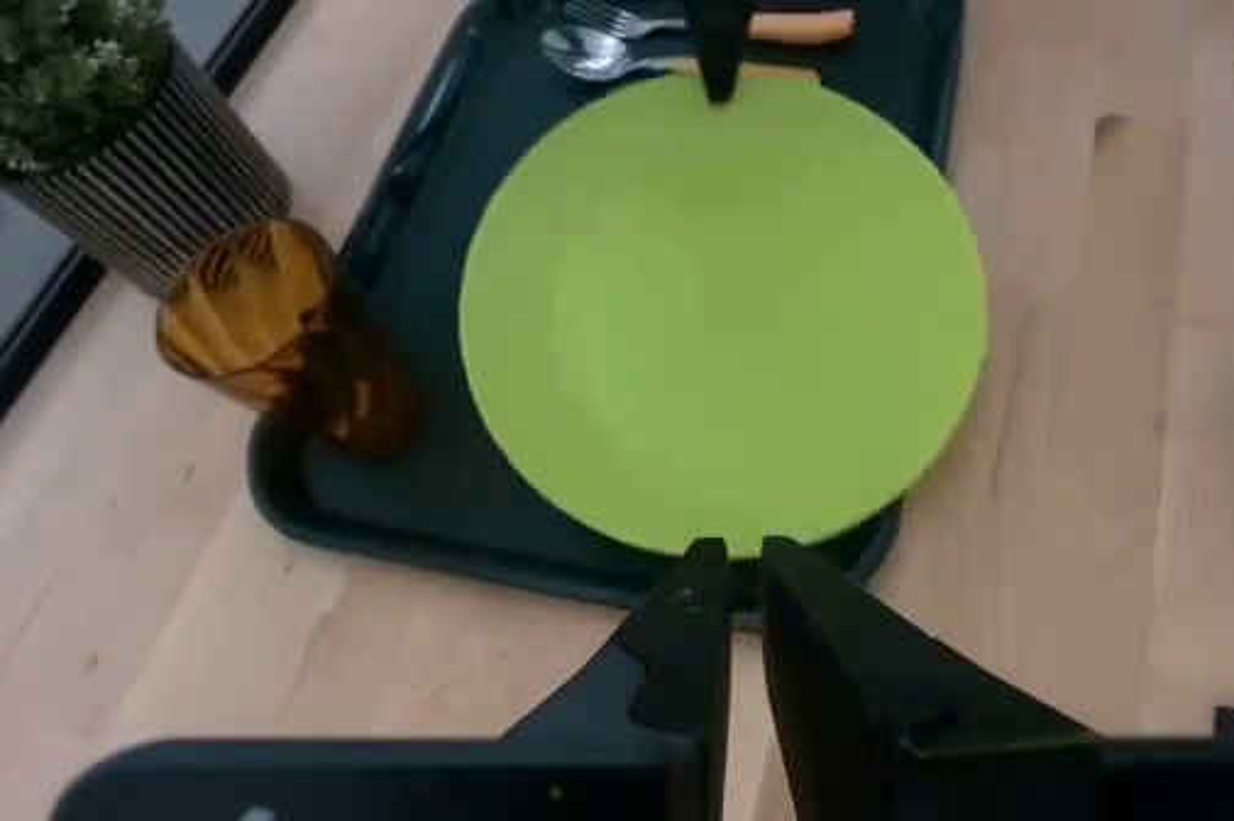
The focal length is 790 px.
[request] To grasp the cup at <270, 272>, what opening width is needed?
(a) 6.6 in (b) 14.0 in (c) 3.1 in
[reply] (c) 3.1 in
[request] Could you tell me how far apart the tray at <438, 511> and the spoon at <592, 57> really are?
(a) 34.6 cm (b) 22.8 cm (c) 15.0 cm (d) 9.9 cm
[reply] (a) 34.6 cm
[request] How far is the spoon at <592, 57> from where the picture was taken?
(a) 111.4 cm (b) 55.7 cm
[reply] (b) 55.7 cm
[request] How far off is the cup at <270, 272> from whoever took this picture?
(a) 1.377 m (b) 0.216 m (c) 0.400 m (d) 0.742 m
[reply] (c) 0.400 m
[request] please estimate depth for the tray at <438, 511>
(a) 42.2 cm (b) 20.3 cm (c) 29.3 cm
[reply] (a) 42.2 cm
